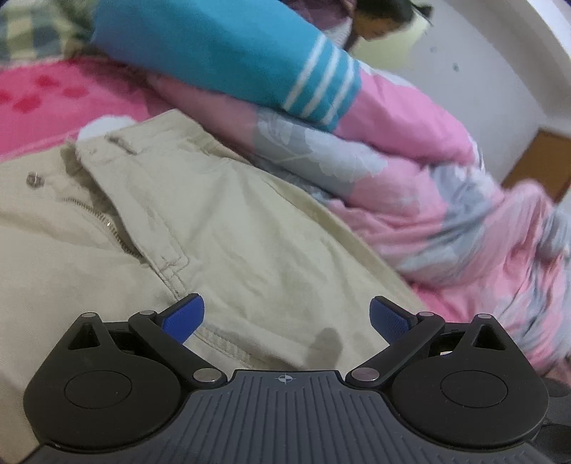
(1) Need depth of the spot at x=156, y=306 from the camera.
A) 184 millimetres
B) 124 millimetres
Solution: B
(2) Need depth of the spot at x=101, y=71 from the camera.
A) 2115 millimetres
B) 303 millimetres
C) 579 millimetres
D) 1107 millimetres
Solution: B
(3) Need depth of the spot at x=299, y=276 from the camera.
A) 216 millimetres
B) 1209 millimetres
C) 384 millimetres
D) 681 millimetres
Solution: A
